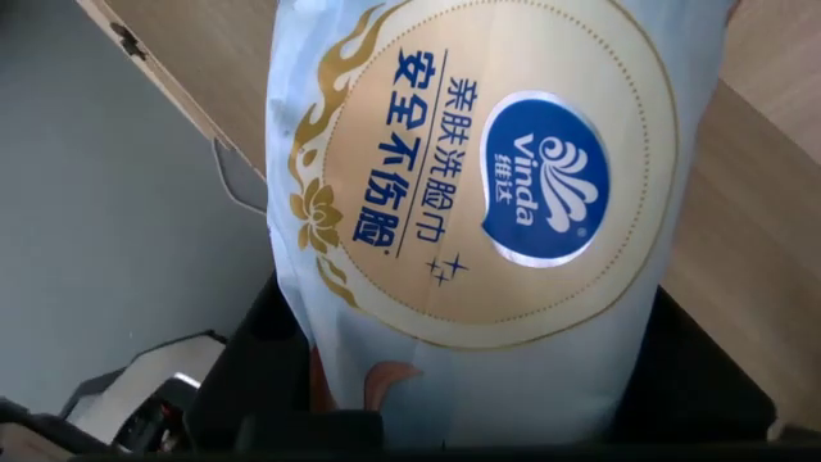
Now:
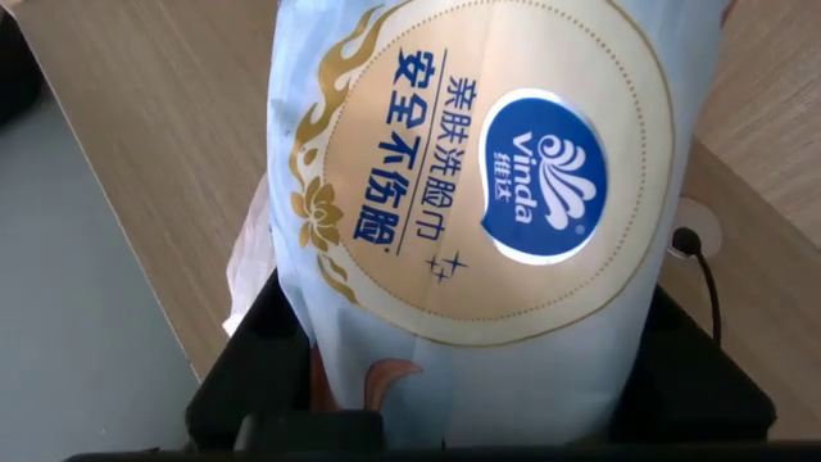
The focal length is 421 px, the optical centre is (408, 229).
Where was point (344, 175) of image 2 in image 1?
moved
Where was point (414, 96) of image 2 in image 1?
moved
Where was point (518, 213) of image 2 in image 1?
moved
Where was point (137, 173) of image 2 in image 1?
[182, 41]
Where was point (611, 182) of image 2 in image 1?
moved
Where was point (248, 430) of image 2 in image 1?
on the gripper
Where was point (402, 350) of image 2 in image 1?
moved
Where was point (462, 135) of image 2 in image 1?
moved
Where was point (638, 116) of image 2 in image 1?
moved
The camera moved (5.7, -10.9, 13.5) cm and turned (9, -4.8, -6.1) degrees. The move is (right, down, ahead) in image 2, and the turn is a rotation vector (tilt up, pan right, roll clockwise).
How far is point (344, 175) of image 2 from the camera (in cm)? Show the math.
Match in image 1: it moved, so can't triangulate
Estimated depth ≈ 7.0 cm
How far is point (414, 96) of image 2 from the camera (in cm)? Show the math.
Match in image 1: it moved, so can't triangulate
Estimated depth ≈ 6.7 cm
